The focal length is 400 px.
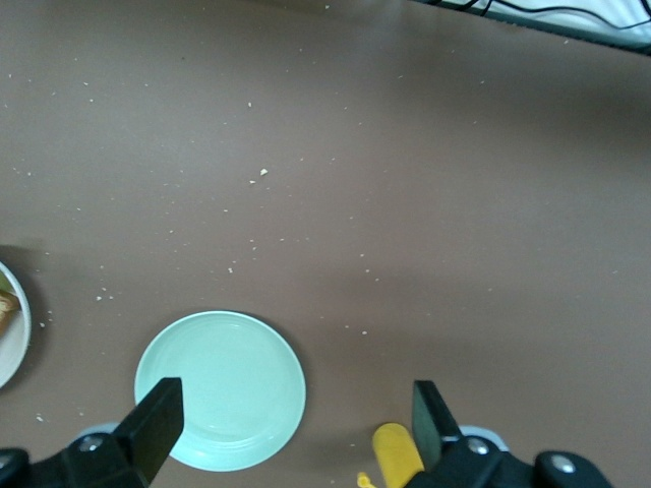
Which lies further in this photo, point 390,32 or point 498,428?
point 498,428

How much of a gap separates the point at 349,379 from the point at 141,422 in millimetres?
401

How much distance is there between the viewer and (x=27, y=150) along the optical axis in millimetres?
450

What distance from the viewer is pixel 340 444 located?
501 millimetres

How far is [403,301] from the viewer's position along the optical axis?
1.590 ft

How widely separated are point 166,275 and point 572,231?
1.637ft

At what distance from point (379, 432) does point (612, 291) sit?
34.4 centimetres

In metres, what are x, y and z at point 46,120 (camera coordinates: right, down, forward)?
(-0.324, -0.144, 0.448)

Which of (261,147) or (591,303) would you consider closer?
(261,147)

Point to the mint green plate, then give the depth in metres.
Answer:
(221, 388), 0.483 metres

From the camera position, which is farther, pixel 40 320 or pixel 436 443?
pixel 40 320

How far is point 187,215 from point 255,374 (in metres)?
0.210

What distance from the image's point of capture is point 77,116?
44.9cm

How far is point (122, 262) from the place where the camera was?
46.7cm

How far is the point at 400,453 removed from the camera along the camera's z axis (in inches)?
17.28

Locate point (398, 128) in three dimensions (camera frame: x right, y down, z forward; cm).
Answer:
(8.2, -13.8, 46.3)

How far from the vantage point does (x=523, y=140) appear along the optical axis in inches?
18.50

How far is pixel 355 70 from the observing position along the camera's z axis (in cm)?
45.5
